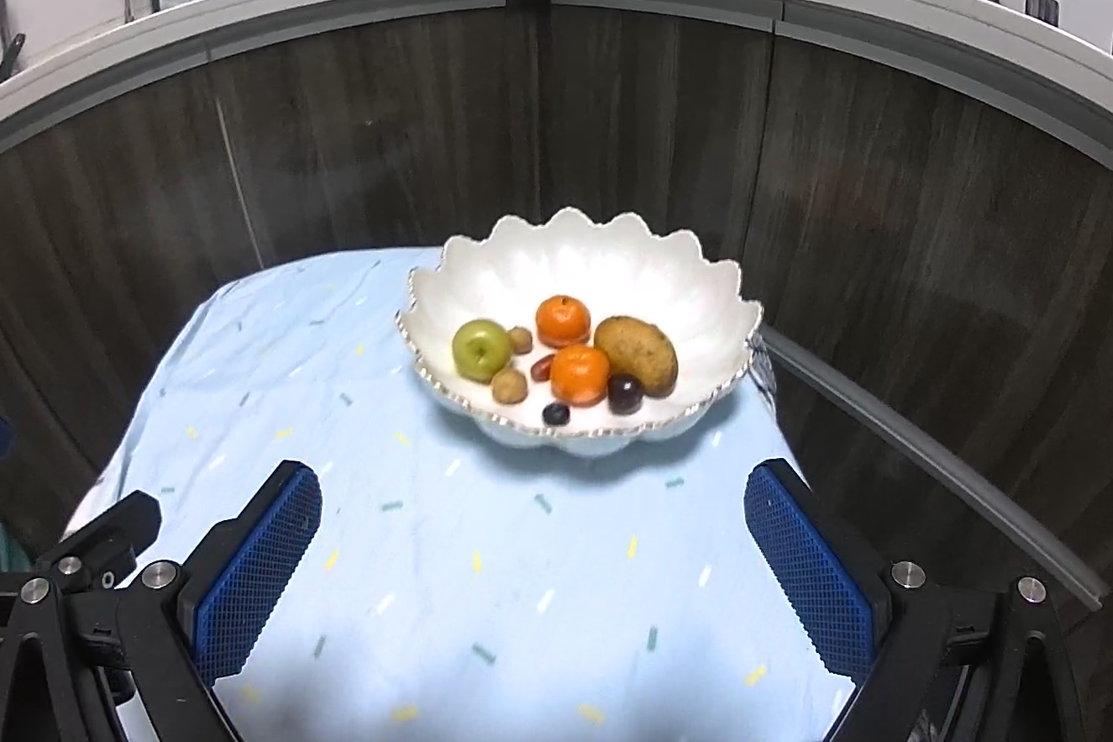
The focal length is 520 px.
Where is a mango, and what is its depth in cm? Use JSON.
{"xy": [635, 354], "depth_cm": 38.7}
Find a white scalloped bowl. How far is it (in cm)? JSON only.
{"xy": [575, 255], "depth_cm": 51.2}
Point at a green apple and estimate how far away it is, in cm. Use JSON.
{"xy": [481, 349], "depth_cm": 39.2}
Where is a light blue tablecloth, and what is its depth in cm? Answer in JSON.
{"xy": [439, 532], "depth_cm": 31.2}
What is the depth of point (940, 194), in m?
0.32
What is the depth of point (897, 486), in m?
0.43
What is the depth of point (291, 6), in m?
0.46
